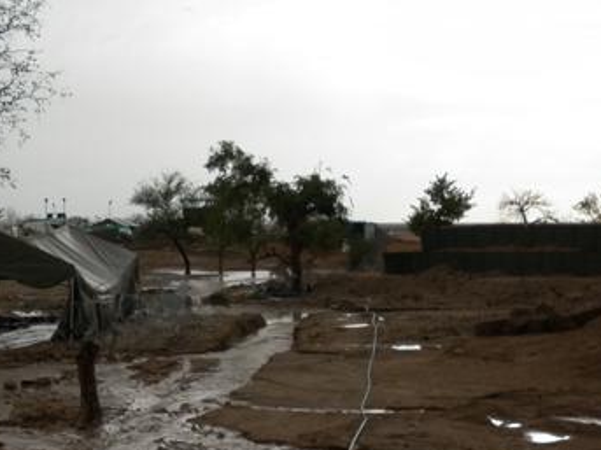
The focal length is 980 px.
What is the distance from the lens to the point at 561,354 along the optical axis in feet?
56.6

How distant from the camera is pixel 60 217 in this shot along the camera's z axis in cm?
7794

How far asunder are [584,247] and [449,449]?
80.7ft

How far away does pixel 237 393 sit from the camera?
14.3 meters

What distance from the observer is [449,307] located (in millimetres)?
29930

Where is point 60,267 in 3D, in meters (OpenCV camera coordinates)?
(-5.17, 0.90, 20.63)

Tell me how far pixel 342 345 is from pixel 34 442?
10150mm

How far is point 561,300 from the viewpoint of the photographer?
2787 cm

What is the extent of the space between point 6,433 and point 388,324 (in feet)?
47.2

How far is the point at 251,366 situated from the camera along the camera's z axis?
17.7 meters

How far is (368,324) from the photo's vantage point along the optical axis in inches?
986

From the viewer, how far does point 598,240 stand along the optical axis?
33200 millimetres

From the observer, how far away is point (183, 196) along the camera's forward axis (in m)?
59.4

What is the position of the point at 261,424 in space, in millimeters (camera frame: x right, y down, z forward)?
(-475, 2453, 11839)

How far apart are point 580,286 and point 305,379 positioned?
16873 mm

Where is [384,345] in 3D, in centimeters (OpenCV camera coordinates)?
(170, 250, 2015)
